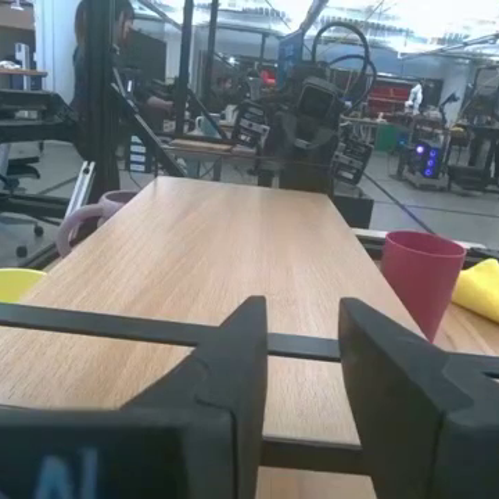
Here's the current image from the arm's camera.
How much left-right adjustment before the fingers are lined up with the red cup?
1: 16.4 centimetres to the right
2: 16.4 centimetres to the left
1
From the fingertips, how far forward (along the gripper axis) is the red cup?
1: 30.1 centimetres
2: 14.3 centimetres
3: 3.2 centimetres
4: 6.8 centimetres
1
